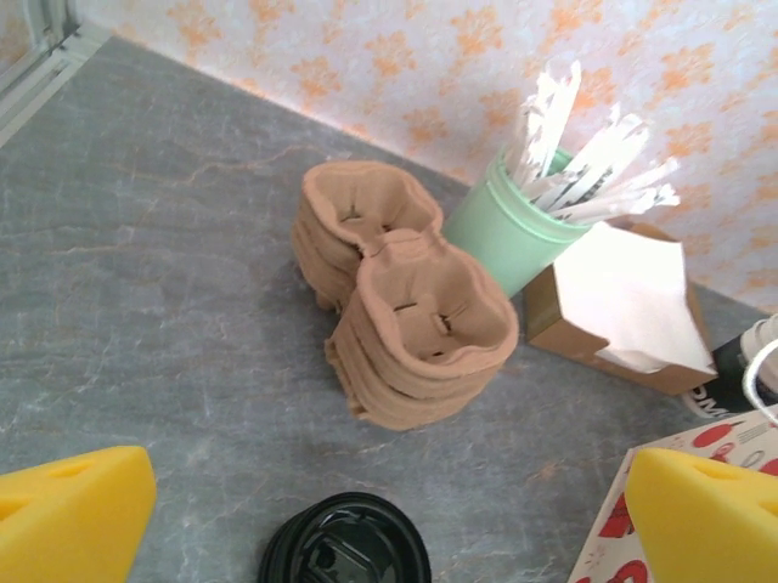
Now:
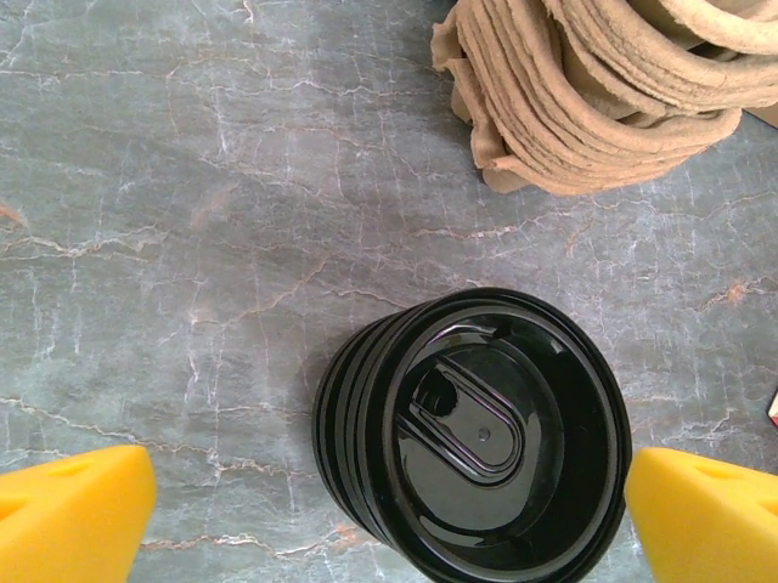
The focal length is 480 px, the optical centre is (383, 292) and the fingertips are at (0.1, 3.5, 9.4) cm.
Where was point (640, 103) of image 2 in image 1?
[411, 395]
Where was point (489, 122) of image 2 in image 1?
[354, 394]
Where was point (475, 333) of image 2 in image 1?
[349, 517]
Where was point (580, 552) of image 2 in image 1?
out of view
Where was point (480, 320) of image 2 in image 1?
[346, 510]
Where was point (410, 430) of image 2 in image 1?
[309, 578]
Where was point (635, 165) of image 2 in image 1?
[431, 414]
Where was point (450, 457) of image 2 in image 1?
out of view
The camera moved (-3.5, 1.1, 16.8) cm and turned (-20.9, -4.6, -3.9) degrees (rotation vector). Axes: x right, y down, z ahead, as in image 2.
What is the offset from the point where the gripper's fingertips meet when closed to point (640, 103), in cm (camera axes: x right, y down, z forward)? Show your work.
Match in image 1: (411, 395)
Lens distortion: small
Without the rotation = (411, 395) rotated by (20.9, 4.6, 3.9) degrees = (449, 221)
Shift in x = 449 - 640 = -191 px
Pixels from centre = 449 - 383 = 66 px
Depth = (focal length * move right - pixels from centre * move ahead) / shift = (480 * (-3.5) - 66 * 16.8) / (-191) = (-1680 - 1108.8) / (-191) = -2788.8 / (-191) = 14.6 cm
Right of the camera = (x - centre x) * depth / focal length = (640 - 383) * 14.6 / 480 = 7.8 cm
Down from the camera = (y - centre y) * depth / focal length = (103 - 292) * 14.6 / 480 = -5.7 cm
From the fingertips = (right, down, depth) - fingertips = (7.8, -5.7, 14.6) - (0.1, 3.5, 9.4) = (7.7, -9.2, 5.2) cm
Between the fingers? no
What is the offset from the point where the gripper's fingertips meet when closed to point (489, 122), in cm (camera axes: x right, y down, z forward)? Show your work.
Match in image 1: (354, 394)
Lens distortion: small
Without the rotation = (354, 394) rotated by (20.9, 4.6, 3.9) degrees = (392, 216)
Shift in x = 392 - 489 = -97 px
Pixels from centre = 392 - 383 = 9 px
Depth = (focal length * move right - pixels from centre * move ahead) / shift = (480 * (-3.5) - 9 * 16.8) / (-97) = (-1680 - 151.2) / (-97) = -1831.2 / (-97) = 18.9 cm
Right of the camera = (x - centre x) * depth / focal length = (489 - 383) * 18.9 / 480 = 4.2 cm
Down from the camera = (y - centre y) * depth / focal length = (122 - 292) * 18.9 / 480 = -6.7 cm
From the fingertips = (right, down, depth) - fingertips = (4.2, -6.7, 18.9) - (0.1, 3.5, 9.4) = (4.1, -10.2, 9.5) cm
Between the fingers? no
